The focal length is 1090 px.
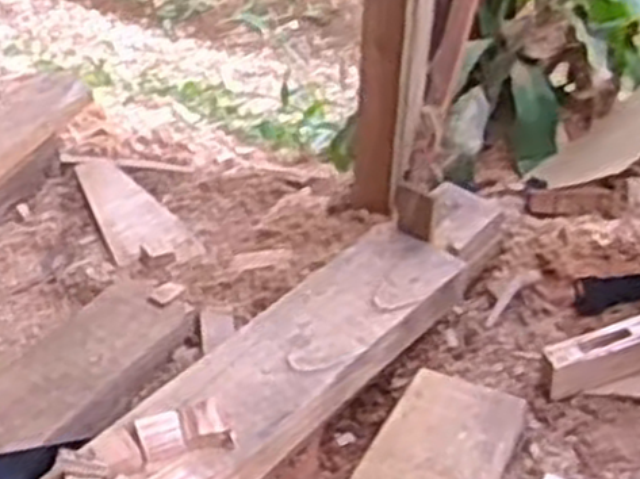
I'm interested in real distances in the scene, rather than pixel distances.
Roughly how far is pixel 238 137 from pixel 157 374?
1.235 metres

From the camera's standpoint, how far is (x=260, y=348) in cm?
108.6

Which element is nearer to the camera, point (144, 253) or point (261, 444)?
point (261, 444)

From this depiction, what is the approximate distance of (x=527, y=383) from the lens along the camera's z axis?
3.820ft

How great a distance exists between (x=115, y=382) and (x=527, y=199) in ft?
2.313

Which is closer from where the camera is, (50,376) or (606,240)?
(50,376)

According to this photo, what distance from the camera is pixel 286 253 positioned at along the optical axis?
4.369ft

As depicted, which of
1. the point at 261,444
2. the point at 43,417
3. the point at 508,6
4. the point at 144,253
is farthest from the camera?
the point at 508,6

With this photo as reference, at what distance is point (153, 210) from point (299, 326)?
0.436m

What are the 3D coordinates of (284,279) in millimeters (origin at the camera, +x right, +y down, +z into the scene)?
(-41, 47, 1269)

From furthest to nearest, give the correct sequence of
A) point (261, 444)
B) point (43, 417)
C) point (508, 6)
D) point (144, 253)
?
point (508, 6) > point (144, 253) > point (43, 417) > point (261, 444)

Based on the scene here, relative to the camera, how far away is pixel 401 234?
4.054ft

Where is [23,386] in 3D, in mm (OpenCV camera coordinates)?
(-319, 158, 1159)

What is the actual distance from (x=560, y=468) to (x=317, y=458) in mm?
248

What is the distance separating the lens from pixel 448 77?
1465 millimetres

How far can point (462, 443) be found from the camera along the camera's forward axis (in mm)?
1064

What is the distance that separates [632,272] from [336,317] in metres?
0.423

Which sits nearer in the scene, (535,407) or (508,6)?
(535,407)

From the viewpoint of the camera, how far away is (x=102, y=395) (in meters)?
1.148

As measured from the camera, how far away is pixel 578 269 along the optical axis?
4.394 ft

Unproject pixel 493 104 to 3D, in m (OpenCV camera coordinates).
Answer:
(0.276, -0.213, 1.758)

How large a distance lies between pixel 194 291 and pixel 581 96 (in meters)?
0.825

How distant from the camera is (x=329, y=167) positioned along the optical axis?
2117 mm
